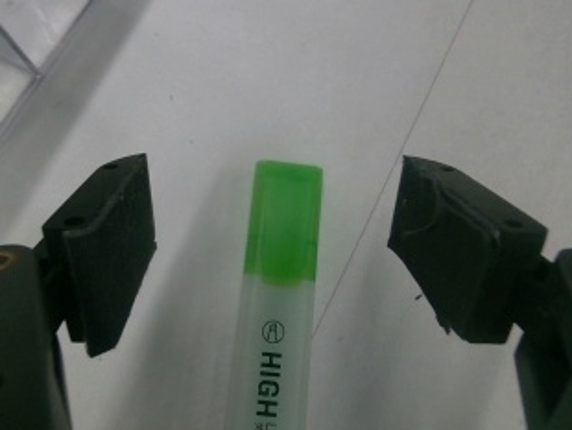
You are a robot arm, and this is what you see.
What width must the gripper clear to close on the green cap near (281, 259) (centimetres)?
2 centimetres
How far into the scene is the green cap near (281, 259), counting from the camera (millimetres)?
128 millimetres
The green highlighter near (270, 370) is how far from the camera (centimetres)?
12 centimetres
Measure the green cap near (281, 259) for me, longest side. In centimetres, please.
4 centimetres
